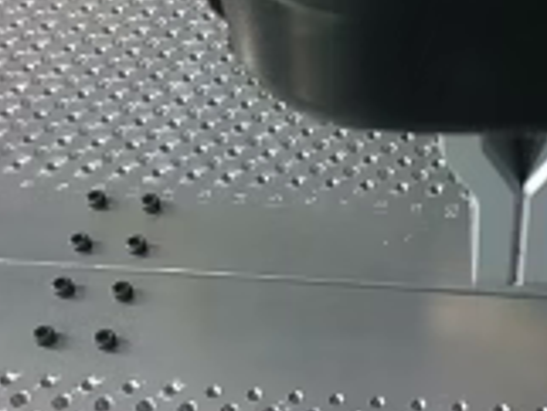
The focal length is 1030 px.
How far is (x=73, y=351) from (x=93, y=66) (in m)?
0.213

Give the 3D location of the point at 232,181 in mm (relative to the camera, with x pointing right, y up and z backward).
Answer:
(-23, 14, -599)

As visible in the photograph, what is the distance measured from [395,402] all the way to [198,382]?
97 mm

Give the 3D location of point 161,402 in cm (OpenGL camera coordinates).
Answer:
(-5.3, -9.4, -50.9)

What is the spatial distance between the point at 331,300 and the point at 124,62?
0.759 feet

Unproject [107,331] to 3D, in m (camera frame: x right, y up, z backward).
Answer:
(-0.082, -0.063, -0.537)

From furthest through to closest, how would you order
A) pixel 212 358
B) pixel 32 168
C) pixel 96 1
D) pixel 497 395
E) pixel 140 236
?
pixel 96 1 > pixel 32 168 > pixel 140 236 > pixel 212 358 > pixel 497 395

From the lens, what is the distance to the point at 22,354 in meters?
0.537

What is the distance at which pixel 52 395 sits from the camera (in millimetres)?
519

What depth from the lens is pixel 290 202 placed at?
58.5cm

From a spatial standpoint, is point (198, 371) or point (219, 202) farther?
point (219, 202)

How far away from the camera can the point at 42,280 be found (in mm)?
566

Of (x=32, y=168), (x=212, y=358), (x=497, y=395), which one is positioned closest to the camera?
(x=497, y=395)

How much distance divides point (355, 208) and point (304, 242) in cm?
3.6

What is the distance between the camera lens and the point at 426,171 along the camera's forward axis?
59.0 cm

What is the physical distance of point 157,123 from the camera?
636 mm

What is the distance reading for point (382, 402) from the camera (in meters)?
0.497

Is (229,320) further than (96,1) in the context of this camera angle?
No

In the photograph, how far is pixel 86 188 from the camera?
1.989 ft

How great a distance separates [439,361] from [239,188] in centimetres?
16.0

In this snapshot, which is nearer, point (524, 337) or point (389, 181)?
point (524, 337)

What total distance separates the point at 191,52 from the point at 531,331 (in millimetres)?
294

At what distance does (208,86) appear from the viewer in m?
0.655
